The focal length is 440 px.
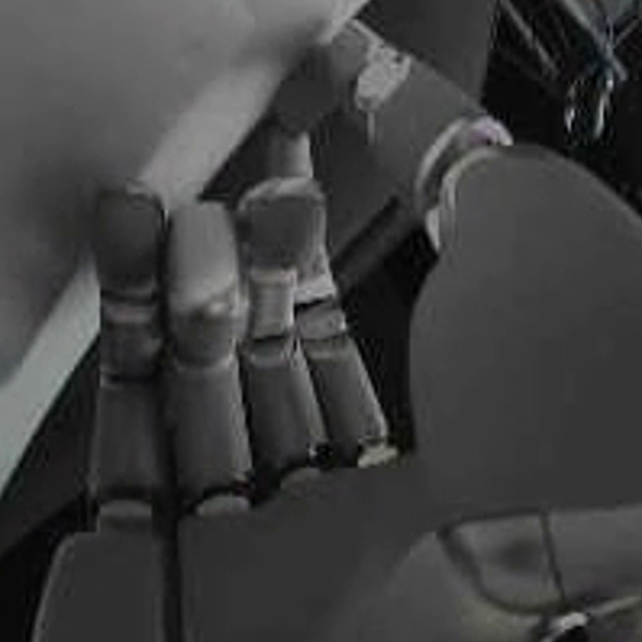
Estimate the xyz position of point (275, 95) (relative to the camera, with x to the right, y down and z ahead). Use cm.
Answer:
(-1.4, -5.2, 11.8)

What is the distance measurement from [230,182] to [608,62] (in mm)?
893

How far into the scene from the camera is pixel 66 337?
134 millimetres

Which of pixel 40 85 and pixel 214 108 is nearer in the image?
pixel 40 85

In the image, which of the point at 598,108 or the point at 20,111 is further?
the point at 598,108

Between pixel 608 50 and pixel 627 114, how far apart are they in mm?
271

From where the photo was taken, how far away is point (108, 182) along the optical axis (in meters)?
0.09

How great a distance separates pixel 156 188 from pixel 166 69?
38 millimetres

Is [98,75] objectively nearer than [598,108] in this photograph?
Yes

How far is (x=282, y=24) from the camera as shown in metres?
0.09

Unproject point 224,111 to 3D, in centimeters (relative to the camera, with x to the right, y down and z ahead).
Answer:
(-2.5, -4.1, 10.3)

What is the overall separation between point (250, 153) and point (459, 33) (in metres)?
0.14

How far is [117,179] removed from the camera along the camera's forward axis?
0.09 m

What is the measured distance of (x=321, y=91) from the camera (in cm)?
11.6

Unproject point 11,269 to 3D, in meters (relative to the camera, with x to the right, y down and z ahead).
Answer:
(-0.069, -0.006, 0.084)

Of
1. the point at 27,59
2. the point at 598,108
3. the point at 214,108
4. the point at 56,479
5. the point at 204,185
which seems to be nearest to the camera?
the point at 27,59

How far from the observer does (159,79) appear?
7.5cm

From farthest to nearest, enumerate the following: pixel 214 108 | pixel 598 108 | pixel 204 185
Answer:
1. pixel 598 108
2. pixel 204 185
3. pixel 214 108

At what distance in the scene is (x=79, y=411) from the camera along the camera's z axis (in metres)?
0.22

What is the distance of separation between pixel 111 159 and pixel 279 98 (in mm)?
56

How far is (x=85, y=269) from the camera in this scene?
4.41 inches

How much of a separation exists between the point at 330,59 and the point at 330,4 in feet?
0.06

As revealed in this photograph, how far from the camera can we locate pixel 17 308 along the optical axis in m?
0.10
